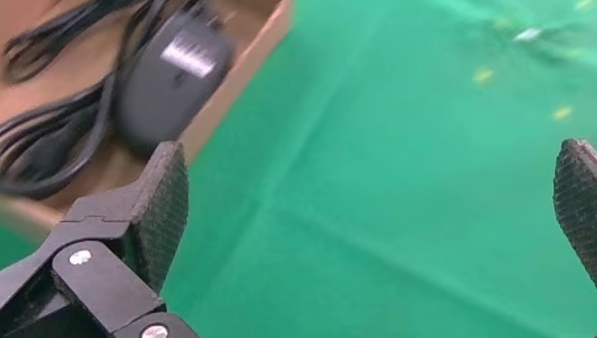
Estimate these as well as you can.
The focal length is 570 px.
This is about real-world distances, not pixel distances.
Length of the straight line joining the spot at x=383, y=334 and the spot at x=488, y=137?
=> 171 millimetres
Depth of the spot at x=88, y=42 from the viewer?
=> Approximately 431 millimetres.
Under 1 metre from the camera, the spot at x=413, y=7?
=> Yes.
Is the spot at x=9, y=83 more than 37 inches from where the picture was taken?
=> No.
